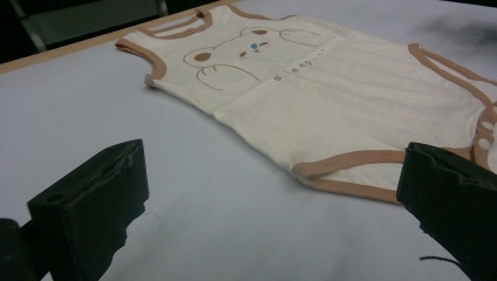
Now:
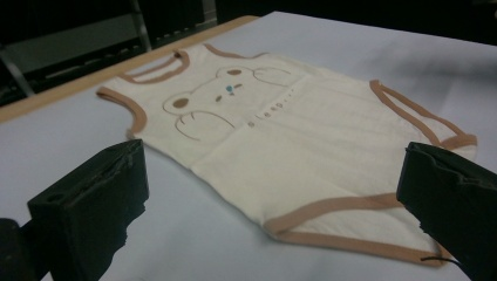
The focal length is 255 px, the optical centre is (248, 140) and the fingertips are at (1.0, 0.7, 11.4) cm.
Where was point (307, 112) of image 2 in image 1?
[339, 70]
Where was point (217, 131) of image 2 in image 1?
[241, 83]
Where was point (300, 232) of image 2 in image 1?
[333, 180]
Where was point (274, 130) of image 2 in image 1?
[303, 84]
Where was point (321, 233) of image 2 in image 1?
[357, 183]
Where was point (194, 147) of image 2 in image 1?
[216, 95]
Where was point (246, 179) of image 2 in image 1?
[273, 127]
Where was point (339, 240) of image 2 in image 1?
[377, 191]
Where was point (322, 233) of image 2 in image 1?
[358, 183]
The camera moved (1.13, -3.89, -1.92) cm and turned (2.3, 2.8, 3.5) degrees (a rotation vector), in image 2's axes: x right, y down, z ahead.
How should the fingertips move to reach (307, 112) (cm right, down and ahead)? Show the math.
Same point in image 1: (339, 70)
Lens distortion: small
Corrected for the turn = (339, 70) rotated by (-2.3, -2.8, -3.5) degrees = (320, 77)
Disparity in y = 77 - 112 = -35 px
Pixels from centre = 77 - 140 = -63 px
Depth = (focal length * move down - pixels from centre * move ahead) / disparity = (255 * (-3.89) - (-63) * (-1.92)) / (-35) = (-991.95 - 120.96) / (-35) = -1112.91 / (-35) = 31.8 cm
Right of the camera = (x - centre x) * depth / focal length = (307 - 248) * 31.8 / 255 = 7.4 cm
Down from the camera = (y - centre y) * depth / focal length = (112 - 140) * 31.8 / 255 = -3.5 cm
Offset = (right, down, depth) - fingertips = (7.4, -3.5, 31.8) - (1.0, 0.7, 11.4) = (6.4, -4.2, 20.4) cm
Between the fingers? no
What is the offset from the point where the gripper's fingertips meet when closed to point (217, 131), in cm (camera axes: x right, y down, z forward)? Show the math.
Same point in image 1: (241, 83)
Lens distortion: small
Corrected for the turn = (241, 83) rotated by (-2.3, -2.8, -3.5) degrees = (225, 94)
Disparity in y = 94 - 131 = -37 px
Pixels from centre = 94 - 140 = -46 px
Depth = (focal length * move down - pixels from centre * move ahead) / disparity = (255 * (-3.89) - (-46) * (-1.92)) / (-37) = (-991.95 - 88.32) / (-37) = -1080.27 / (-37) = 29.2 cm
Right of the camera = (x - centre x) * depth / focal length = (217 - 248) * 29.2 / 255 = -3.5 cm
Down from the camera = (y - centre y) * depth / focal length = (131 - 140) * 29.2 / 255 = -1.0 cm
Offset = (right, down, depth) - fingertips = (-3.5, -1.0, 29.2) - (1.0, 0.7, 11.4) = (-4.5, -1.7, 17.8) cm
Between the fingers? no
